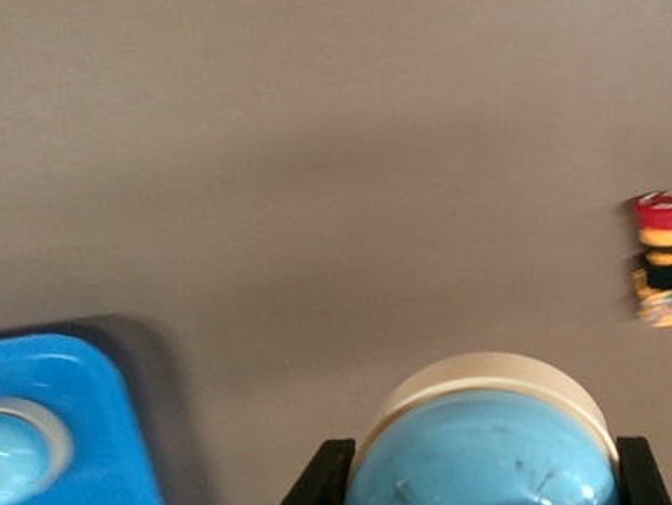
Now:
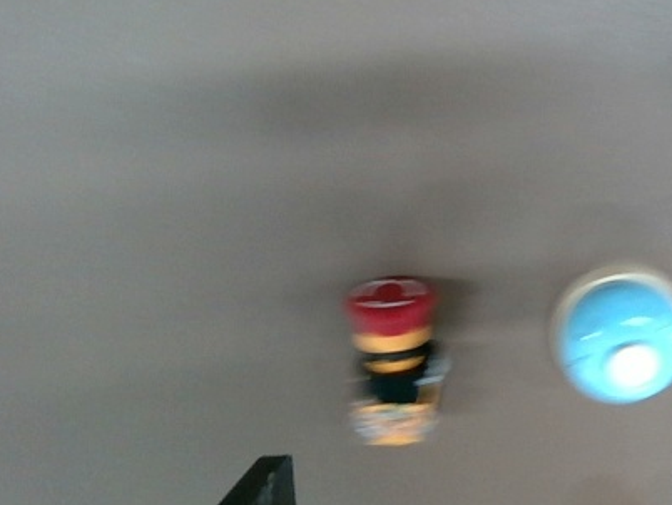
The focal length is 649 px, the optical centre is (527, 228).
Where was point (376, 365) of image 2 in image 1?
[661, 258]
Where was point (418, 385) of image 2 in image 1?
out of view
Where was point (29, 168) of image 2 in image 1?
[367, 134]
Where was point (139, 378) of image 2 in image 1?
[445, 306]
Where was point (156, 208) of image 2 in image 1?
[468, 157]
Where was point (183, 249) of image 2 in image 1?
[488, 190]
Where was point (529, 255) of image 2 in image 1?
out of view
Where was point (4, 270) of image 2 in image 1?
[340, 223]
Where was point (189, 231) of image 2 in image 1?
[494, 174]
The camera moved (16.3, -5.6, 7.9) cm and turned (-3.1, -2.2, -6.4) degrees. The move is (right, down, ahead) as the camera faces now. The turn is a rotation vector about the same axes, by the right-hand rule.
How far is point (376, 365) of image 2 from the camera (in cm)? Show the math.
In image 1: (661, 258)
Lens distortion: small
Without the rotation = (661, 258) rotated by (3.1, 2.2, 6.4) degrees = (685, 239)
Parallax in x = 685 − 376 = 309 px
Pixels from centre = 685 − 527 = 158 px
Depth = (focal length × move right − pixels from centre × move ahead) ÷ parallax = (649 × 16.3 − 158 × 7.9) ÷ 309 = (10578.7 − 1248.2) ÷ 309 = 9330.5 ÷ 309 = 30.2 cm
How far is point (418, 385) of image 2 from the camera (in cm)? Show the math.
In image 1: out of view, so can't triangulate
Estimated depth ≈ 30.6 cm
